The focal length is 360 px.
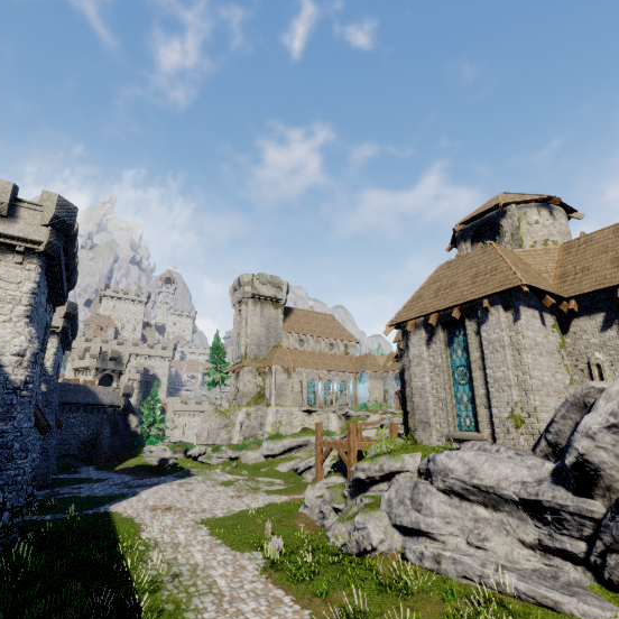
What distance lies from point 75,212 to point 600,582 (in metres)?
26.1

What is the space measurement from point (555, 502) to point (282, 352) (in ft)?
148

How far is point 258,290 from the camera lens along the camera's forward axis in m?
55.7

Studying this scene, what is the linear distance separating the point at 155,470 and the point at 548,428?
41.3 m

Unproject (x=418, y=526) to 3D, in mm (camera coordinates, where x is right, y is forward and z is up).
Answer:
(3655, 11996, -7325)

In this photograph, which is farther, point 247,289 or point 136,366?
point 136,366

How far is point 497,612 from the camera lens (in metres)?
9.03

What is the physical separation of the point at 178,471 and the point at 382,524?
30.6m

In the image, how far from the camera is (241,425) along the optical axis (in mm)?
47372

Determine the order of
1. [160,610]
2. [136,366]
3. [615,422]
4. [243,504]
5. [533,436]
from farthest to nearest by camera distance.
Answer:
[136,366], [243,504], [533,436], [160,610], [615,422]

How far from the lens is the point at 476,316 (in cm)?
1539

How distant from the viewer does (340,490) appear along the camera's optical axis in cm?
1837

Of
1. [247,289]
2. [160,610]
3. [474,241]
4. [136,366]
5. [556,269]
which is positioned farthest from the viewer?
[136,366]

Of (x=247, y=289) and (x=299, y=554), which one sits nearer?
(x=299, y=554)

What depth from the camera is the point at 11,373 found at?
1617 cm

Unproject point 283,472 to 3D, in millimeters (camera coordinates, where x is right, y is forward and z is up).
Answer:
(-2677, 35156, -16326)

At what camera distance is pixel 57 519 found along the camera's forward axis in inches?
761

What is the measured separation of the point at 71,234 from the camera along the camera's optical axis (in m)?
21.1

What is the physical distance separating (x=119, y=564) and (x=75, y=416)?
143 ft

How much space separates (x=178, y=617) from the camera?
30.4 feet

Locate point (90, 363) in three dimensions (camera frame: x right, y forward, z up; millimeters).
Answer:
(-34456, 54729, -8654)

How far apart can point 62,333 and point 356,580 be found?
35.9 m

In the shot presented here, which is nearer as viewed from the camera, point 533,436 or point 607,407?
point 607,407
